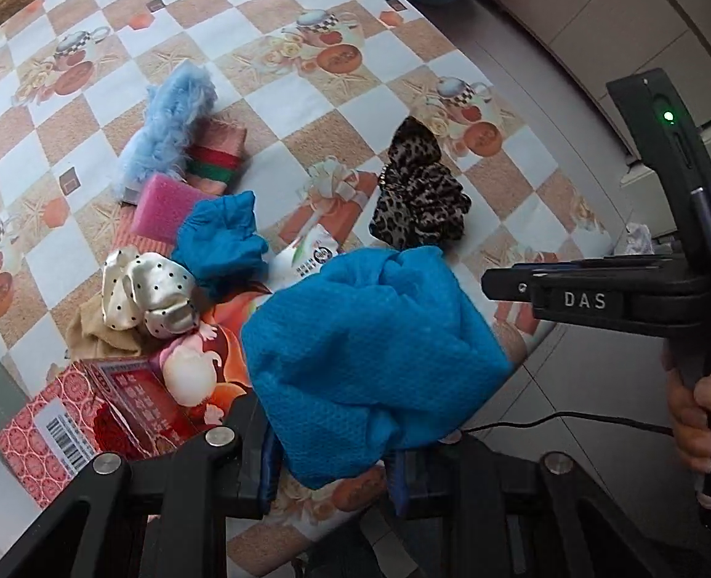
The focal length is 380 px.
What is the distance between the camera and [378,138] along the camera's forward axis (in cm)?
34.2

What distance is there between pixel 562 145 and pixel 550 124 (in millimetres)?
88

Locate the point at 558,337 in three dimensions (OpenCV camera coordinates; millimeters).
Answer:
(612, 151, 1018)

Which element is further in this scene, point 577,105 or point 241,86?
point 577,105

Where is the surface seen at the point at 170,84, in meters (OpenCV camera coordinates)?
(-0.153, -0.170, 0.256)

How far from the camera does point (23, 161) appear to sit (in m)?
0.257

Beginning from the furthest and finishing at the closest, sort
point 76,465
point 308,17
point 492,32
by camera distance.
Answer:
point 492,32 → point 308,17 → point 76,465

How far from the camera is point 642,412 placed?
107.9cm

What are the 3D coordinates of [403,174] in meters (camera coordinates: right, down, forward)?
(0.042, -0.098, 0.314)

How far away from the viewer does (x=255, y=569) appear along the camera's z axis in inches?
10.01

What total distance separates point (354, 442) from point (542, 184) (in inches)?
15.70

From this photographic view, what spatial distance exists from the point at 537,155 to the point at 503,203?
9.1cm

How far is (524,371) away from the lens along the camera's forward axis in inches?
38.35

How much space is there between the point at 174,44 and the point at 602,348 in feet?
4.414

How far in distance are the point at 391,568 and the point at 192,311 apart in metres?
0.945

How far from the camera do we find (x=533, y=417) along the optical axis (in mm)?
963

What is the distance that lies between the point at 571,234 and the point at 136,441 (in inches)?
16.93

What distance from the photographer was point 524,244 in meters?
0.358

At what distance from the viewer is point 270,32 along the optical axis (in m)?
0.335

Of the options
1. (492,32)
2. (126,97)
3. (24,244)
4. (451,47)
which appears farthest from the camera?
(492,32)

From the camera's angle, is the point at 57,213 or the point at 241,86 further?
the point at 241,86

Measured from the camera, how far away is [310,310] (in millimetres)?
69

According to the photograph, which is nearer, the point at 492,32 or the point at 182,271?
the point at 182,271
